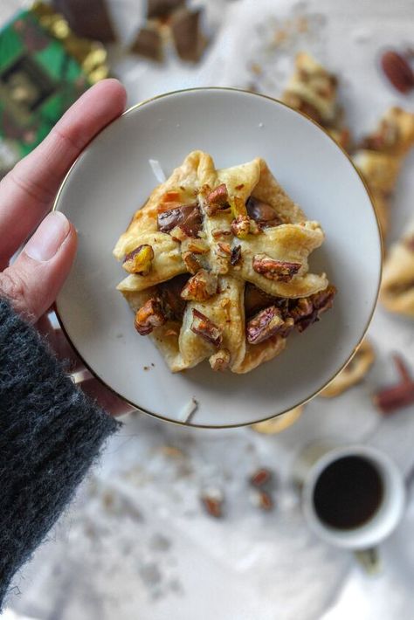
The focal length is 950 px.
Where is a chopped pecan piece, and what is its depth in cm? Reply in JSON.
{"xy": [275, 268], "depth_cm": 40.1}
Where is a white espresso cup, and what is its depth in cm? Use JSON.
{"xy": [351, 497], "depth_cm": 51.9}
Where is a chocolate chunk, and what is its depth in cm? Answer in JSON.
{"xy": [188, 34], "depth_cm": 52.1}
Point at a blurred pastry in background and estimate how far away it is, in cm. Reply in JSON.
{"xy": [316, 96], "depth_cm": 51.4}
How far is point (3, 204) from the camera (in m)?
0.461
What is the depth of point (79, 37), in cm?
52.3
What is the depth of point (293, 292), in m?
0.408
